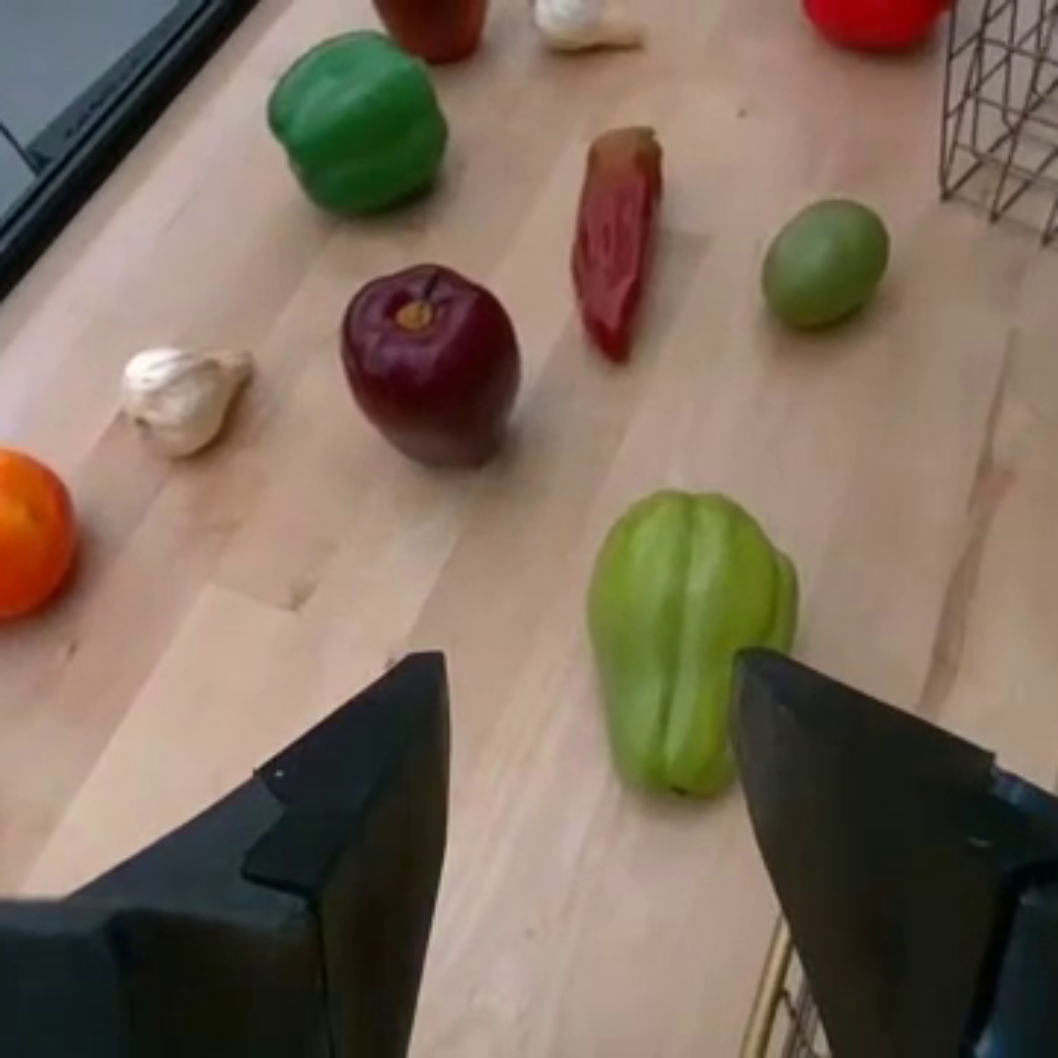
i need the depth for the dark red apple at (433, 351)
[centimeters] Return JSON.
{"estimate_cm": 36}
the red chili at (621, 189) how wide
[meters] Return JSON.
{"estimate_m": 0.03}
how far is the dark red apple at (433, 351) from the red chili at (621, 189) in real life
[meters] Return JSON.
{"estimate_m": 0.15}
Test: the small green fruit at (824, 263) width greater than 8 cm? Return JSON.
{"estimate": false}
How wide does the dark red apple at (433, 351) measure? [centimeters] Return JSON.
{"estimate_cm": 7}
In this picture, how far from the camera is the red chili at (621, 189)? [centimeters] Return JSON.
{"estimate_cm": 44}
